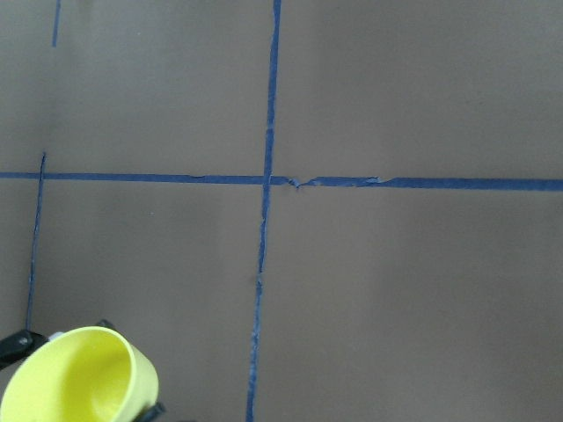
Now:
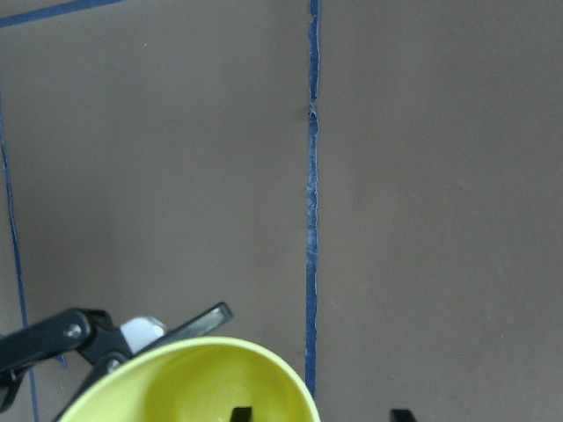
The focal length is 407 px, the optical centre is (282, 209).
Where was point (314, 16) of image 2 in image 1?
[264, 219]
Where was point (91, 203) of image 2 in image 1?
[94, 320]
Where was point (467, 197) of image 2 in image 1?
[354, 356]
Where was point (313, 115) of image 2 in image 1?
[259, 283]
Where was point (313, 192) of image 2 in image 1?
[256, 336]
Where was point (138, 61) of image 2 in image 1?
[146, 223]
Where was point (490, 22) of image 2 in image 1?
[367, 243]
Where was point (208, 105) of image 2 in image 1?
[190, 263]
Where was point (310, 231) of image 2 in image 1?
[252, 366]
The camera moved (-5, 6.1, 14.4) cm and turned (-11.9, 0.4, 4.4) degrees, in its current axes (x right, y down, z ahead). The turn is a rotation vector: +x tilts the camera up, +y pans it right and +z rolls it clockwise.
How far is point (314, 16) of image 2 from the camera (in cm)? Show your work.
Match in image 1: (264, 219)
Lens distortion: small
With the camera's turn undone = (264, 219) rotated by (11.9, -0.4, -4.4) degrees = (258, 135)
Disparity in y = 135 − 16 = 119 px
Pixels from centre = 135 − 209 = -74 px
Depth = (focal length × move down − pixels from centre × move ahead) / disparity = (407 × 6.1 − (-74) × 14.4) / 119 = (2482.7 − (-1065.6)) / 119 = 3548.3 / 119 = 29.8 cm
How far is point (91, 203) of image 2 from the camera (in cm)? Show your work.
Match in image 1: (94, 320)
Lens distortion: small
With the camera's turn undone = (94, 320) rotated by (11.9, -0.4, -4.4) degrees = (103, 247)
Disparity in y = 247 − 203 = 44 px
Pixels from centre = 247 − 209 = 38 px
Depth = (focal length × move down − pixels from centre × move ahead) / disparity = (407 × 6.1 − 38 × 14.4) / 44 = (2482.7 − 547.2) / 44 = 1935.5 / 44 = 44.0 cm
